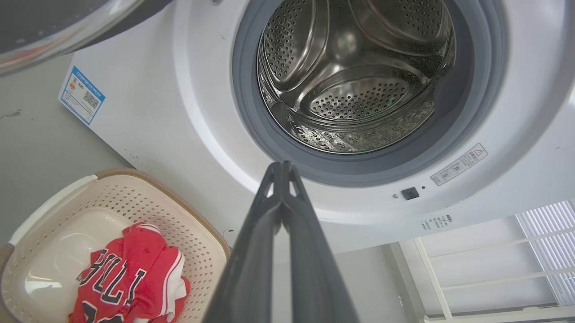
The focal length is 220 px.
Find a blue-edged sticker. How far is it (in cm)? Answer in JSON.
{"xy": [82, 98], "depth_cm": 39.5}
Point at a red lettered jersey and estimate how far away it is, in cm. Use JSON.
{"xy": [134, 284], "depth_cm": 33.2}
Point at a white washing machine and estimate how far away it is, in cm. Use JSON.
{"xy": [404, 93], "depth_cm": 67.3}
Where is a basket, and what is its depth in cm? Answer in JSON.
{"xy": [117, 198], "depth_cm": 40.1}
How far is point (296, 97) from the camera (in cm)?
74.1
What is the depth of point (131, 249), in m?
0.349
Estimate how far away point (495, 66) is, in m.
0.245
